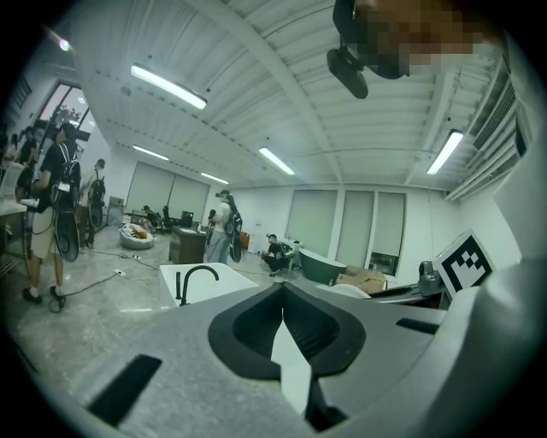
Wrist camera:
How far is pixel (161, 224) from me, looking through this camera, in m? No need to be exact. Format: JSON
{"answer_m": 4.2}

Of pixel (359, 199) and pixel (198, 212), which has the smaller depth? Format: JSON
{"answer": "pixel (359, 199)"}

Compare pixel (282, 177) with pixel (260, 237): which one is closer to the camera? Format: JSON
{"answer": "pixel (282, 177)"}

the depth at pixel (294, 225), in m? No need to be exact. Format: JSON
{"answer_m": 4.2}

